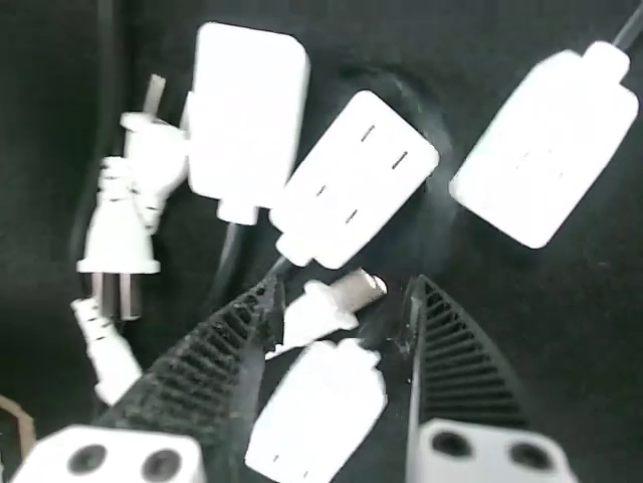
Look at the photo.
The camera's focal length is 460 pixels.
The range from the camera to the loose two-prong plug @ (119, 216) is 15.3 cm.
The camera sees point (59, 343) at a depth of 17.4 cm.
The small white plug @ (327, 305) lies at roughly 15.2 cm from the camera.
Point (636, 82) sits 14.2 cm from the camera.
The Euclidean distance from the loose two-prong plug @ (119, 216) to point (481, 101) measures 12.4 cm.
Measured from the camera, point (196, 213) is 16.0 cm away.
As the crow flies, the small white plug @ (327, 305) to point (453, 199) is 5.5 cm.
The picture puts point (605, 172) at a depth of 14.8 cm.
